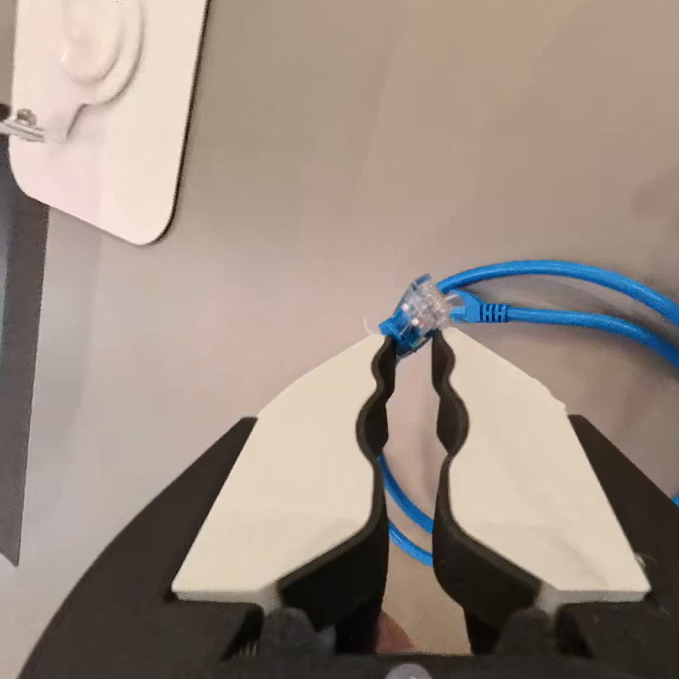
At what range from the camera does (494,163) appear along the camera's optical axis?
199 millimetres

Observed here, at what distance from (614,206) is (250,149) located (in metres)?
0.192

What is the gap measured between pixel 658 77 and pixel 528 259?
7.9 centimetres

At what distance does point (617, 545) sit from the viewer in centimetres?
6.0

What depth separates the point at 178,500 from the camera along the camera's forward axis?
79mm

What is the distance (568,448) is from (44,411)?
1.414ft

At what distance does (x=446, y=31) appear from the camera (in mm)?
207

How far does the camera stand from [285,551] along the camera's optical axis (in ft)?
0.222

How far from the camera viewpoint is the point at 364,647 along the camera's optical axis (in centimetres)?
24.0

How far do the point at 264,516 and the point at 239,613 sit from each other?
15 millimetres

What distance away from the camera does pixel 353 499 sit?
0.074m

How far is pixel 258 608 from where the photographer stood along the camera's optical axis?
6.1cm

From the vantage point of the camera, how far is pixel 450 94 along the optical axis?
0.683ft

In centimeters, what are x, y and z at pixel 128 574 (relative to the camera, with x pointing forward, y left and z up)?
(6.8, 2.9, -3.3)

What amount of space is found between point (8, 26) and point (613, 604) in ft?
1.603

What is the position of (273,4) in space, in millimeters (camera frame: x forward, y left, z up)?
(257, 30, 169)

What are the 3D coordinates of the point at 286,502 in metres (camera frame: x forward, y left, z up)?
(0.076, 0.008, -0.027)
